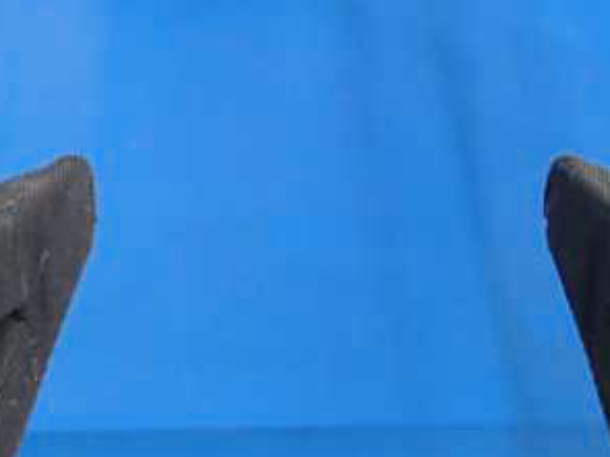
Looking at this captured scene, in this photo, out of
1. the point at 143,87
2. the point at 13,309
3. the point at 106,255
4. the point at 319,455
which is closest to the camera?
the point at 13,309

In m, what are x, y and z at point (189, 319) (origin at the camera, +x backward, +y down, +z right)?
(-0.471, 0.032, -0.041)

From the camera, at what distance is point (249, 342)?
467 mm

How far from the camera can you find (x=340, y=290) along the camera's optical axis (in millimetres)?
484

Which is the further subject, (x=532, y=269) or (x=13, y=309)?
(x=532, y=269)

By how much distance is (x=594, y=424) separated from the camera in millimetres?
457

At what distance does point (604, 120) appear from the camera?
0.547 meters

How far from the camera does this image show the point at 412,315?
0.479 m

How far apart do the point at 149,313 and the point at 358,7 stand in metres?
0.185

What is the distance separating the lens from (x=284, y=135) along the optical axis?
20.80 inches

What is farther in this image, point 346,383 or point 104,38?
point 104,38

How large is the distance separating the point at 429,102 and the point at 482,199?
0.178 ft

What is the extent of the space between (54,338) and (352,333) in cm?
32.1

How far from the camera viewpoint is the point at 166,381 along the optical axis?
45.5cm

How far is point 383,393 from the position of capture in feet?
1.503

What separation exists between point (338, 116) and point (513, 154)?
0.073 m

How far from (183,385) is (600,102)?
221mm

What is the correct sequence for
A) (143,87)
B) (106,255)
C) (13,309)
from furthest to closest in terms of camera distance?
(143,87), (106,255), (13,309)

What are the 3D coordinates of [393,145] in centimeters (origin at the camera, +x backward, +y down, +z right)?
(-53.0, -3.3, 3.6)

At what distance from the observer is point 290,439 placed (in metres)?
0.445

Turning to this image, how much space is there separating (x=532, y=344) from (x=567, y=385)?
20 millimetres

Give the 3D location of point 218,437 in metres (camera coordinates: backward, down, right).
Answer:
(-0.443, 0.069, -0.029)

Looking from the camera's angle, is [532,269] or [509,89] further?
[509,89]
